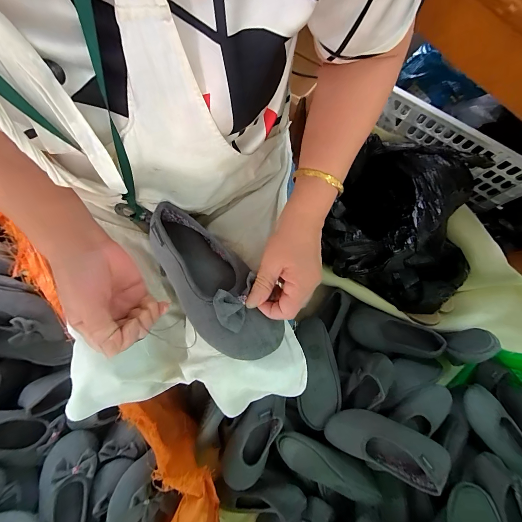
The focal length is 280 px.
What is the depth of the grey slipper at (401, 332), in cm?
71.1
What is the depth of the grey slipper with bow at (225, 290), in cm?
34.7
